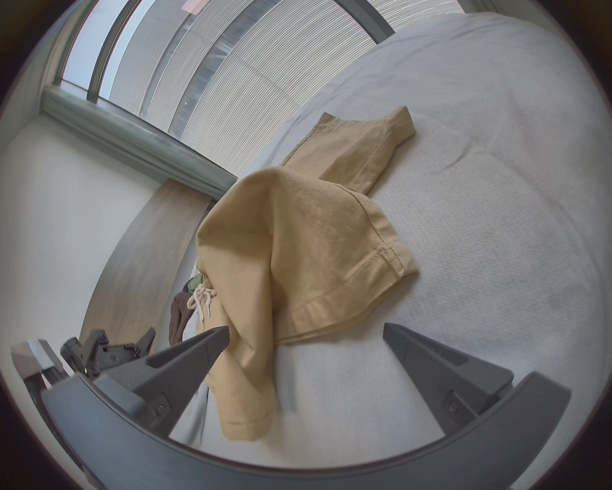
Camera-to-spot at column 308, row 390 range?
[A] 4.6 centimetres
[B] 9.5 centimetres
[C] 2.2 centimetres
[B] 9.5 centimetres
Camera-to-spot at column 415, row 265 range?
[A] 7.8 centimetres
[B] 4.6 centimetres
[A] 7.8 centimetres
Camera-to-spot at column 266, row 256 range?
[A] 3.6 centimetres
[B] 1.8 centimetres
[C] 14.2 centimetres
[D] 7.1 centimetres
[C] 14.2 centimetres
